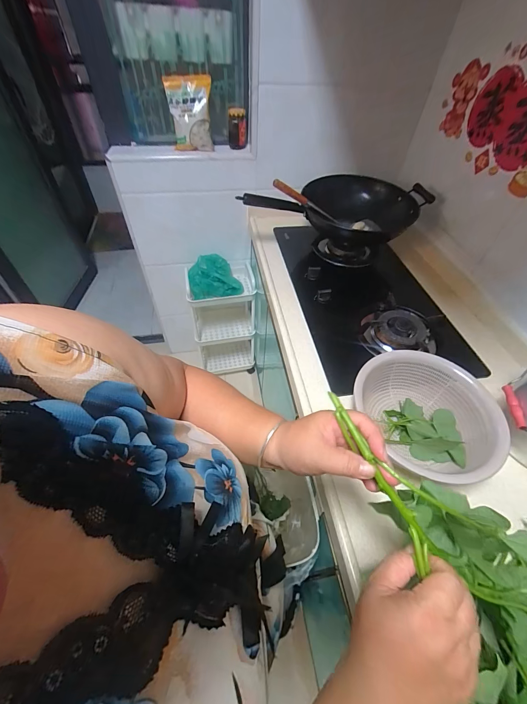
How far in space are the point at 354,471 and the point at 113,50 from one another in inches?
56.90

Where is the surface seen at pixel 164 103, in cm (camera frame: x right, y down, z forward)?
(-35.3, -88.9, 104.5)

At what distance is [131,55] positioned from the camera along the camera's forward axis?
3.251 feet

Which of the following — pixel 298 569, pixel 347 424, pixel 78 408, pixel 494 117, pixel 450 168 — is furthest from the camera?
pixel 450 168

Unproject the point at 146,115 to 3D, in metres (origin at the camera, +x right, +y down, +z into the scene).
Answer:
(-0.441, -0.893, 1.104)

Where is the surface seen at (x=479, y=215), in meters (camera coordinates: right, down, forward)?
(0.651, -0.412, 0.882)

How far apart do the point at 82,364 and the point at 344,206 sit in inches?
43.27

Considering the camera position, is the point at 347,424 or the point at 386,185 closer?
the point at 347,424

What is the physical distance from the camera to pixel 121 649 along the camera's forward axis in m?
0.161

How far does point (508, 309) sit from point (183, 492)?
0.963 m

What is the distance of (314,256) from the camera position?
43.51 inches

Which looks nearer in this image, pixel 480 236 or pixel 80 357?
pixel 80 357

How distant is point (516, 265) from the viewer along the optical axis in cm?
78.5

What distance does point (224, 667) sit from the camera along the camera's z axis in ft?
0.660

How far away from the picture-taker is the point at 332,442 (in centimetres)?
28.9

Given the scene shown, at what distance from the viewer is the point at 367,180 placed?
3.518 ft

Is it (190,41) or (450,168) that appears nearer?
(190,41)

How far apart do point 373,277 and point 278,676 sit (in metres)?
1.132

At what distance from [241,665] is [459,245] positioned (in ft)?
3.806

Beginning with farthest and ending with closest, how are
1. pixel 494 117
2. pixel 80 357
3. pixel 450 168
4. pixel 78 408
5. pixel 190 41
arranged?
pixel 450 168, pixel 190 41, pixel 494 117, pixel 80 357, pixel 78 408

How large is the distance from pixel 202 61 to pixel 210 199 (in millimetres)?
430

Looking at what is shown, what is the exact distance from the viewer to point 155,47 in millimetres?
1038

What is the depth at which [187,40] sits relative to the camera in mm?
982
